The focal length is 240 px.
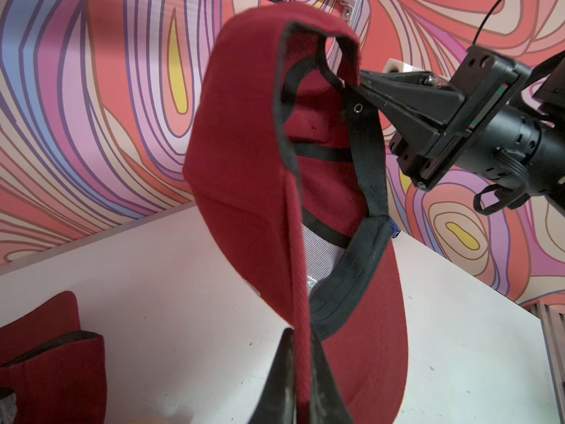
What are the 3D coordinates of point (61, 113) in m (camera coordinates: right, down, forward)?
(-0.299, -0.126, 0.342)

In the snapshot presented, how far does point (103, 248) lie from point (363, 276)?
1.389 ft

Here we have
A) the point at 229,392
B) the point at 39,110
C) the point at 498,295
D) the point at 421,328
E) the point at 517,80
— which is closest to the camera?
the point at 517,80

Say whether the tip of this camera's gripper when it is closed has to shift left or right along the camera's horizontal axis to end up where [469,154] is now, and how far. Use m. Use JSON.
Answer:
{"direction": "right", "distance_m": 0.148}

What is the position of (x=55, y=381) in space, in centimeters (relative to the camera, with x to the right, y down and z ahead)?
(-18.3, 12.9, 20.8)

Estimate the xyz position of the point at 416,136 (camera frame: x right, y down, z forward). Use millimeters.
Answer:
(107, -56, 180)

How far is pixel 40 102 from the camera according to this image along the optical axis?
1.055 feet

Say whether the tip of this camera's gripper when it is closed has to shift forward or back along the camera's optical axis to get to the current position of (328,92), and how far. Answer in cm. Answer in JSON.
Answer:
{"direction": "forward", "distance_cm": 9.6}

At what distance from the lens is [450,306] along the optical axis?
1.531 feet

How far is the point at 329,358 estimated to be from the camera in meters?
0.075

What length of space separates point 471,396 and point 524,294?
0.397 meters

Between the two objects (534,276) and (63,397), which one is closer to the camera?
(63,397)

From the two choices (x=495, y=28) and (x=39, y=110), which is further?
(x=495, y=28)

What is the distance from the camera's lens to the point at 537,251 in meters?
0.517

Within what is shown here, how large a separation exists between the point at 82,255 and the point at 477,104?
0.526 meters

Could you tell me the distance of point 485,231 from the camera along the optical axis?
574 mm

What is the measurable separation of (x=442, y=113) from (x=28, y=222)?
0.537m

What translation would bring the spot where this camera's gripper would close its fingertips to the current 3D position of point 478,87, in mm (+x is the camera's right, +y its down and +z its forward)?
(130, -130, 59)

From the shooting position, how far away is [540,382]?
37.9cm

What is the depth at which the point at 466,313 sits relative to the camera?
1.515 feet

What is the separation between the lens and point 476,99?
0.158 m

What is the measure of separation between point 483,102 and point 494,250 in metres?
0.603

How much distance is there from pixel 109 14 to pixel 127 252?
322 mm

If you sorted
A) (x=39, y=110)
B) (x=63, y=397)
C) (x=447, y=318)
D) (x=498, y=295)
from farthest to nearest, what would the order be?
1. (x=498, y=295)
2. (x=447, y=318)
3. (x=39, y=110)
4. (x=63, y=397)

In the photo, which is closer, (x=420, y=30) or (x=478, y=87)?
(x=478, y=87)

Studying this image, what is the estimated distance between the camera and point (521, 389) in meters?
0.364

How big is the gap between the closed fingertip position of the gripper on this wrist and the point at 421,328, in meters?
0.426
